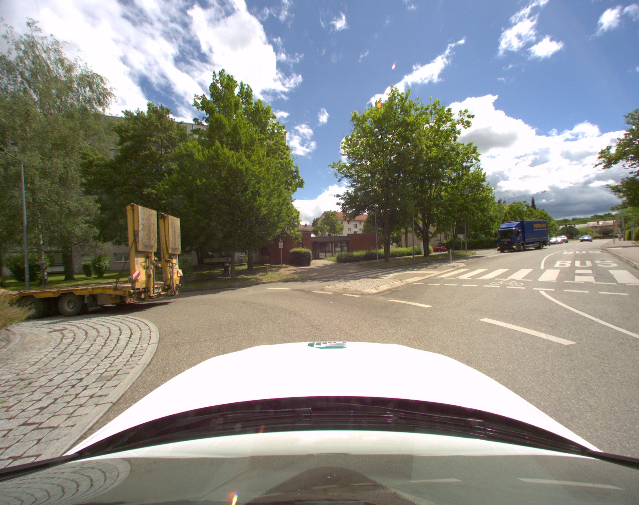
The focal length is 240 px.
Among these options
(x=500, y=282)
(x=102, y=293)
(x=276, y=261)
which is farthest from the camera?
(x=276, y=261)

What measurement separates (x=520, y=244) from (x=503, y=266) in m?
21.5

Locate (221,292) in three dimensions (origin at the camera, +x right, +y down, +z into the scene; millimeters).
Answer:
(-5246, 2084, 12306)

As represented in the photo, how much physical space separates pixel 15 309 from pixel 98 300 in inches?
169

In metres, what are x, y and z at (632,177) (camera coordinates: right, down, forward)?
(33.99, -7.94, 26.32)

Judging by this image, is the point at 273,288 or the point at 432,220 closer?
the point at 273,288

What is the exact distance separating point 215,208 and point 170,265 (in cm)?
482

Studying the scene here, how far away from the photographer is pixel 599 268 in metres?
11.1

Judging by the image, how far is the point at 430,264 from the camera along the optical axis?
2022 centimetres

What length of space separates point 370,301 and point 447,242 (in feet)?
155

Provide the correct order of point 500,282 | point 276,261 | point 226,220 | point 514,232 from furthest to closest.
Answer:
1. point 514,232
2. point 276,261
3. point 226,220
4. point 500,282

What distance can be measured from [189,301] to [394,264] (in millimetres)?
16918

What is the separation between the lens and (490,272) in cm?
1252

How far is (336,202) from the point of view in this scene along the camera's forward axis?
2247 cm

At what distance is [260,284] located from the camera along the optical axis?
14.6 m

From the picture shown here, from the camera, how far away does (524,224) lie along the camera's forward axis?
3126 cm

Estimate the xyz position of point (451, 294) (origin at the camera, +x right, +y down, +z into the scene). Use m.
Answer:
(4.11, 1.38, 7.72)

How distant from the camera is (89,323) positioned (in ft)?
21.2

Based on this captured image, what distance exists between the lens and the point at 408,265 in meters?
21.3

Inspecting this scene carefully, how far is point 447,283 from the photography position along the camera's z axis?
9.86 m

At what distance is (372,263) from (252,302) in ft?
54.7

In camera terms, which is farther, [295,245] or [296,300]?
[295,245]

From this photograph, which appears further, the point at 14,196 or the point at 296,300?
the point at 14,196
